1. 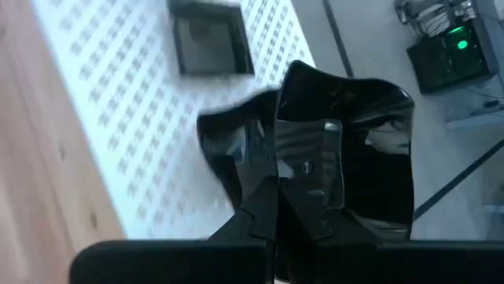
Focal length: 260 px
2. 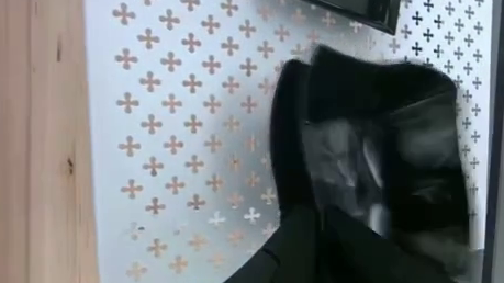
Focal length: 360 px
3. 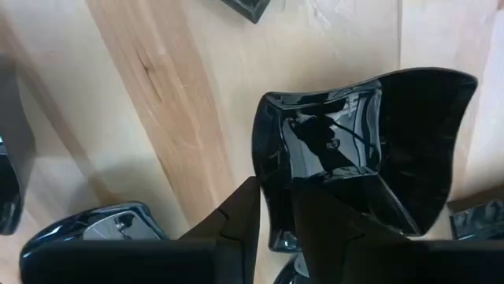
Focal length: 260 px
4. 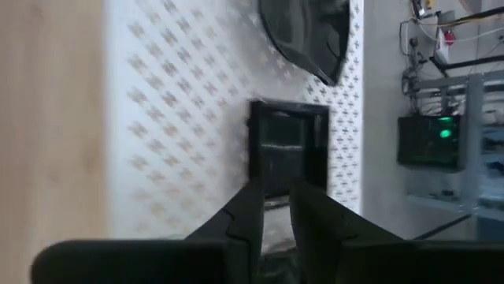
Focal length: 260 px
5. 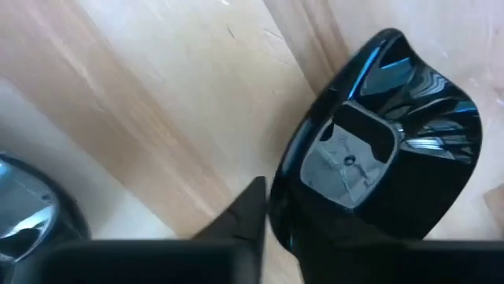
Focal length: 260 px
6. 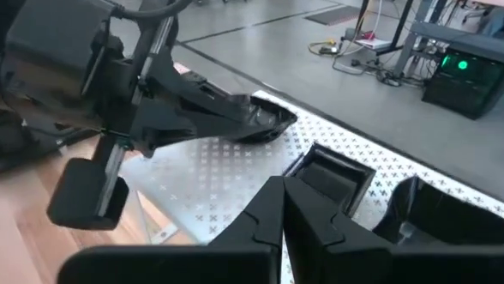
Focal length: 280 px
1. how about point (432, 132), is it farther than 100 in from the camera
nope
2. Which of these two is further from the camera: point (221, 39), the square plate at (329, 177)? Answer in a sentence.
Seen from the camera, of point (221, 39) and the square plate at (329, 177) the further one is point (221, 39).
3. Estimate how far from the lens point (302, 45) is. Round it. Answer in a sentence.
The scene depth at point (302, 45) is 129 in.
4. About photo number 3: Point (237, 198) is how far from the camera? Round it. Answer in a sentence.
The scene depth at point (237, 198) is 3 in.
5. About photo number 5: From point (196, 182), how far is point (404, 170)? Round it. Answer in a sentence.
In the real scene, point (196, 182) and point (404, 170) are separated by 3 in, point to point.
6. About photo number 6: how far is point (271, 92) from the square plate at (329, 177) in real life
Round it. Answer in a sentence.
The distance of the square plate at (329, 177) from point (271, 92) is about 85 in.
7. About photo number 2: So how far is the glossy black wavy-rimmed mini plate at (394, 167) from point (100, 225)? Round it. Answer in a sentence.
Measured in 3D, the distance from the glossy black wavy-rimmed mini plate at (394, 167) to point (100, 225) is 4 in.
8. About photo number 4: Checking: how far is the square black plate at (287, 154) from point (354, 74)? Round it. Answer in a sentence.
A string stretched from the square black plate at (287, 154) to point (354, 74) would measure 5 in.
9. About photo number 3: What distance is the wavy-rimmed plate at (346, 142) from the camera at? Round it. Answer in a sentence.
From the lens, the wavy-rimmed plate at (346, 142) is about 4 in away.
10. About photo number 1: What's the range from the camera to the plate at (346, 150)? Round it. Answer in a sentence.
The picture puts the plate at (346, 150) at a depth of 5 in.
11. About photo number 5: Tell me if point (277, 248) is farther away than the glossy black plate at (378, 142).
yep
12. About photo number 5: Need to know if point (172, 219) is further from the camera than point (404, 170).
yep
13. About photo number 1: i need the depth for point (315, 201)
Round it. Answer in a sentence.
Relative to the camera, point (315, 201) sits at a depth of 3 in.
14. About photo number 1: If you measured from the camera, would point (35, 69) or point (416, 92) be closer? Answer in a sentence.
When point (35, 69) and point (416, 92) are compared by distance to the camera, the closer is point (35, 69).
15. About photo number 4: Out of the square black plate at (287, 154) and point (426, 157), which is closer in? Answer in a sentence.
Of the two, the square black plate at (287, 154) and point (426, 157), the one nearest the camera is the square black plate at (287, 154).
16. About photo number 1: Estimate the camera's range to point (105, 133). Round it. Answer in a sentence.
The distance between the lens and point (105, 133) is 6 in.
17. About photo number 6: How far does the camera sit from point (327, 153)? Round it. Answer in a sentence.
The camera is separated from point (327, 153) by 10 in.
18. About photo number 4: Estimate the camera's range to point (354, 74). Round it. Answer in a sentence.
The range from the camera to point (354, 74) is 9 in.
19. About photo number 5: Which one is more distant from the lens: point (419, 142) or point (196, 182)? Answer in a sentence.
For point (419, 142) versus point (196, 182), the deeper object is point (196, 182).
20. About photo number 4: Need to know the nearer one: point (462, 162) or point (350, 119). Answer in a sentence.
Comparing point (462, 162) with point (350, 119), the nearer to the camera is point (350, 119).
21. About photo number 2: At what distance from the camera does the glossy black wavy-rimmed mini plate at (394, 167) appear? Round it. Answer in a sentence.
The distance between the camera and the glossy black wavy-rimmed mini plate at (394, 167) comes out to 5 in.
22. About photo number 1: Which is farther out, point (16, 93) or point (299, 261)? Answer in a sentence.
Checking point (16, 93) against point (299, 261), the farther from the camera turns out to be point (16, 93).
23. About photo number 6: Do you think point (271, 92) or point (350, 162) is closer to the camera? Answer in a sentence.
Between point (271, 92) and point (350, 162), the one more in the foreground is point (350, 162).
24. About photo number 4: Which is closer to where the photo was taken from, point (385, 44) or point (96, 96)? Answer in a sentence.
Point (385, 44) and point (96, 96) differ in depth, and the closer of them is point (96, 96).
